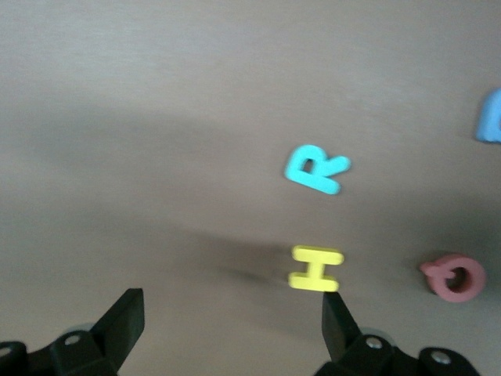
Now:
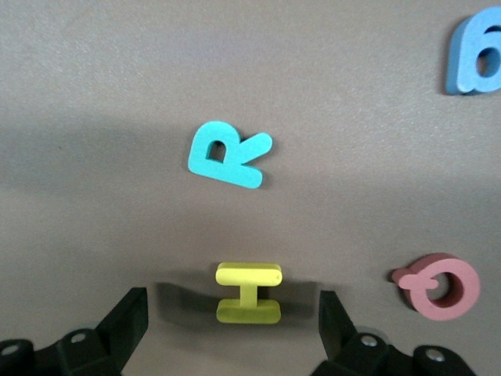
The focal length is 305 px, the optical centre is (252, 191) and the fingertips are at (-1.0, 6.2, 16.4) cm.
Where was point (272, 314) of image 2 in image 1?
[332, 284]
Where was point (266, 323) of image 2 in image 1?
[326, 290]
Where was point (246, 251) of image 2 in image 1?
[316, 237]
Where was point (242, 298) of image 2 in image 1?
[310, 271]
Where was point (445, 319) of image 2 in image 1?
[457, 302]
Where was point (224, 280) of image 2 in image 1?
[298, 257]
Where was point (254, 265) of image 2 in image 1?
[322, 249]
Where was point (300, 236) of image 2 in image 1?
[358, 231]
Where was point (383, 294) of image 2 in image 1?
[412, 279]
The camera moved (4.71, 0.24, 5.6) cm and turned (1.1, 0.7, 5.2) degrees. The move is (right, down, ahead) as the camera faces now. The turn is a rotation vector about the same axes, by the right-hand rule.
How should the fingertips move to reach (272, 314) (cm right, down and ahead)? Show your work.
In image 1: (332, 284)
Lens distortion: small
Corrected for the turn = (332, 284) rotated by (-1.1, -0.7, -5.2) degrees = (337, 283)
Shift in x = 337 - 272 = 65 px
Pixels from centre = 337 - 252 = 85 px
Depth = (focal length * move right - pixels from centre * move ahead) / shift = (305 * 4.71 - 85 * 5.6) / 65 = (1436.55 - 476) / 65 = 960.55 / 65 = 14.8 cm
Right of the camera = (x - centre x) * depth / focal length = (272 - 252) * 14.8 / 305 = 1.0 cm
Down from the camera = (y - centre y) * depth / focal length = (314 - 191) * 14.8 / 305 = 6.0 cm
Offset = (right, down, depth) - fingertips = (1.0, 6.0, 14.8) - (-1.0, 6.2, 16.4) = (2.0, -0.2, -1.6) cm
If I closed now, would that point be between the fingertips? maybe
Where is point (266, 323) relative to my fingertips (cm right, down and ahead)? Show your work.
In image 1: (326, 290)
Lens distortion: small
Corrected for the turn = (326, 290) rotated by (-1.1, -0.7, -5.2) degrees = (331, 289)
Shift in x = 331 - 266 = 65 px
Pixels from centre = 331 - 252 = 79 px
Depth = (focal length * move right - pixels from centre * move ahead) / shift = (305 * 4.71 - 79 * 5.6) / 65 = (1436.55 - 442.4) / 65 = 994.15 / 65 = 15.3 cm
Right of the camera = (x - centre x) * depth / focal length = (266 - 252) * 15.3 / 305 = 0.7 cm
Down from the camera = (y - centre y) * depth / focal length = (323 - 191) * 15.3 / 305 = 6.6 cm
Offset = (right, down, depth) - fingertips = (0.7, 6.6, 15.3) - (-1.0, 6.2, 16.4) = (1.7, 0.4, -1.1) cm
If I closed now, would that point be between the fingertips? yes
